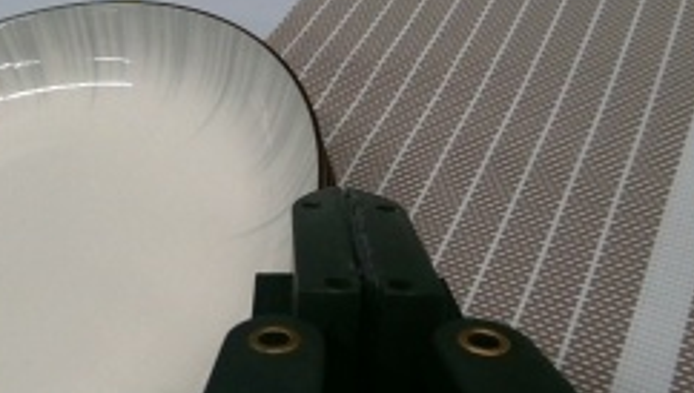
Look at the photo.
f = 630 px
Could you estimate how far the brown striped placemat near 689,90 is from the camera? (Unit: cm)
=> I'd estimate 20.5 centimetres.
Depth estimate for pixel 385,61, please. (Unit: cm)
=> About 23.5 centimetres.
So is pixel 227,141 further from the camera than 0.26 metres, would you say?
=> no
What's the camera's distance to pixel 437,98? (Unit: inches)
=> Estimated at 8.6 inches.
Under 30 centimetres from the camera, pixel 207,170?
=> yes
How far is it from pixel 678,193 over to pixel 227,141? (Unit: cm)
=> That's roughly 12.8 centimetres.
